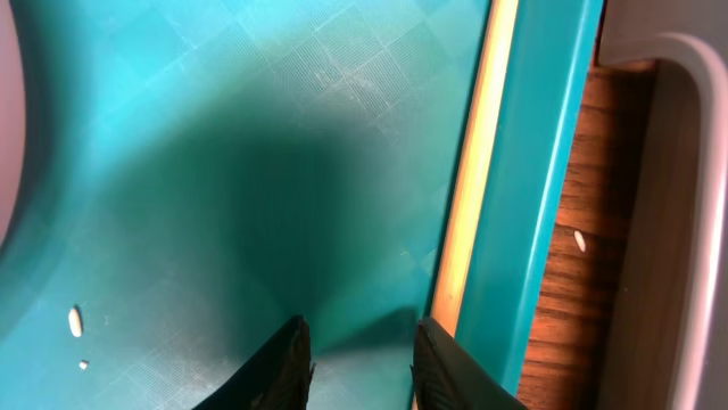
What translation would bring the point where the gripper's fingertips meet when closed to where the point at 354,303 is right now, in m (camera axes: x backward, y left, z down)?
(-0.006, 0.002, -0.008)

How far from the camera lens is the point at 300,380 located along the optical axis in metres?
0.089

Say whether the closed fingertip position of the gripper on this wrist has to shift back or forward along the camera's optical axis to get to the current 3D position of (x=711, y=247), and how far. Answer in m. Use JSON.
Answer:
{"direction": "back", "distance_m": 0.020}

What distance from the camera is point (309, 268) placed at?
9.8 centimetres

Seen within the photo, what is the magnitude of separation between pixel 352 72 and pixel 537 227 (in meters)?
0.060

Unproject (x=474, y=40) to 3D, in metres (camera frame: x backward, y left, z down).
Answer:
(-0.096, -0.030, -0.042)

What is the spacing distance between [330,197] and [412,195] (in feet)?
0.072

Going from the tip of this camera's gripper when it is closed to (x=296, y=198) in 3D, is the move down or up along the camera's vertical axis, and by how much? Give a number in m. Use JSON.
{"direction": "up", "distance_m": 0.036}

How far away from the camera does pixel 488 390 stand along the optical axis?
6.0 centimetres

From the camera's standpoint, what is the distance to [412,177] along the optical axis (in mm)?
98

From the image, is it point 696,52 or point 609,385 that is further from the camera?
point 609,385

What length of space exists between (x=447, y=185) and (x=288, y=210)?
43mm

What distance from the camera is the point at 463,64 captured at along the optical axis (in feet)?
0.316

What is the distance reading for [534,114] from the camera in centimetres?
9.1

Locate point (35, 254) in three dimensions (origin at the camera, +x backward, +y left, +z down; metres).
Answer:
(-0.087, 0.077, 0.012)

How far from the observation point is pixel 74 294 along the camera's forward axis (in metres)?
0.089

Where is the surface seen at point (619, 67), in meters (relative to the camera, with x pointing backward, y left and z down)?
(-0.103, -0.073, -0.038)

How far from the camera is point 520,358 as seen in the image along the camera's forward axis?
0.093m

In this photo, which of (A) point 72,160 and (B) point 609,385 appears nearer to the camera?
(A) point 72,160

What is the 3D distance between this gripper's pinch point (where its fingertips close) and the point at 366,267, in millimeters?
19

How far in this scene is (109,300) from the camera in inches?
3.58

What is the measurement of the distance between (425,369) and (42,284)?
3.69 inches

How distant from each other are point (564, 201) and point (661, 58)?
0.041m

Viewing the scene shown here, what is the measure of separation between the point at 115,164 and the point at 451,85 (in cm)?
8.5
